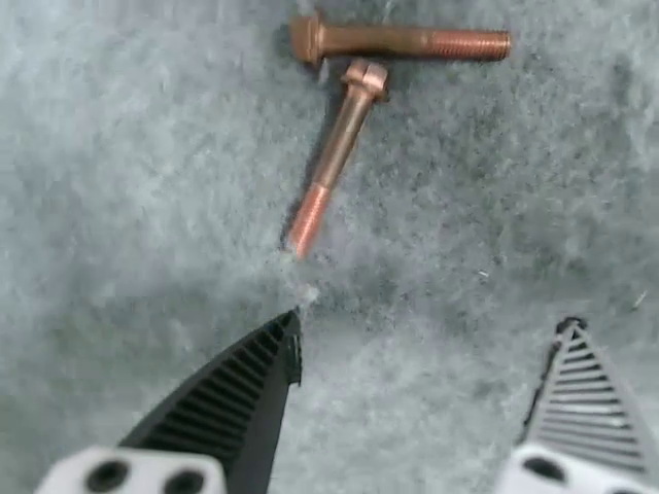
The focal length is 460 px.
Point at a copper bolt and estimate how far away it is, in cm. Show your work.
Pixel: (335, 154)
Edges: (301, 257), (370, 62)
Apparent size = √((370 - 301)² + (257 - 62)²) = 207 px
Physical size ≈ 7.5 cm
Distance from the camera = focal length · physical size / apparent size = 460 · 7.5 / 207 = 16.7 cm
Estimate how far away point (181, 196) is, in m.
0.190
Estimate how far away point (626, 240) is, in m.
0.161
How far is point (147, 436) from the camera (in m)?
0.082
